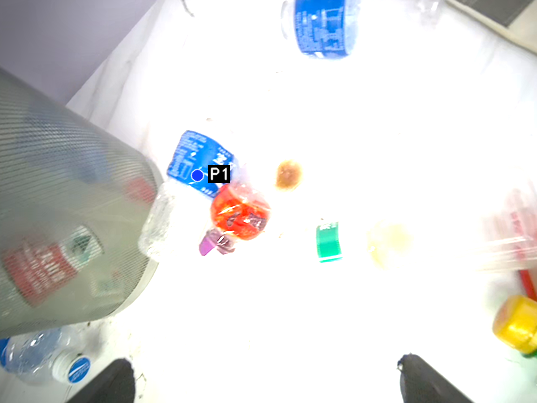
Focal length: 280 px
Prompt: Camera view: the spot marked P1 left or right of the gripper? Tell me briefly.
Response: Left, no doubt.

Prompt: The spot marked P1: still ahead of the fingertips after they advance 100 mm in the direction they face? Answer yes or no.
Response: yes

